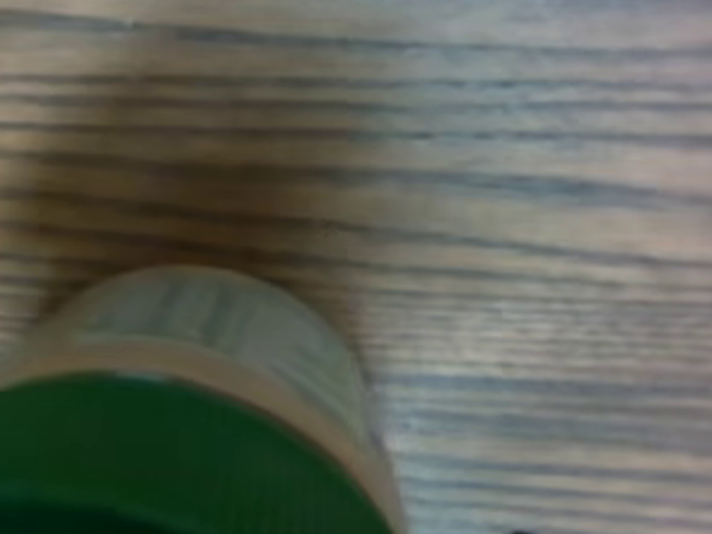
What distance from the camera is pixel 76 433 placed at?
0.07 metres

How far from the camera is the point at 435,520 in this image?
148 mm

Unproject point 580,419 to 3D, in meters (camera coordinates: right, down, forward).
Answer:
(0.038, 0.027, 0.147)

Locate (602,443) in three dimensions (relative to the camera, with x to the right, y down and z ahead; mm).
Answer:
(42, 31, 148)

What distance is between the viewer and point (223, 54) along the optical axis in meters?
0.13

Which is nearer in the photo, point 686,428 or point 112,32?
point 112,32

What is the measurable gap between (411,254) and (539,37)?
0.130 ft

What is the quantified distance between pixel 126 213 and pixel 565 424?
8.5 cm

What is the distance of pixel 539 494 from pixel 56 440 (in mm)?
106

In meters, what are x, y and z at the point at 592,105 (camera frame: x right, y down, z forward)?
(0.036, -0.026, 0.136)

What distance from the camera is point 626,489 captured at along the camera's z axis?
0.15m

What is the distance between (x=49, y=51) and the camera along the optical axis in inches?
4.97

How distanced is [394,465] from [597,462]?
3.5cm

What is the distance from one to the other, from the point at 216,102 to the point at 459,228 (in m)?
0.05

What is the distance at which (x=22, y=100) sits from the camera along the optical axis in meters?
0.13

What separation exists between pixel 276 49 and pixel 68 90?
1.42 inches

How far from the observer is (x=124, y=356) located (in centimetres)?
8.3

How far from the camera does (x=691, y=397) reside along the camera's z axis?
14.7 centimetres

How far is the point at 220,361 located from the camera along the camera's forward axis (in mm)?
88
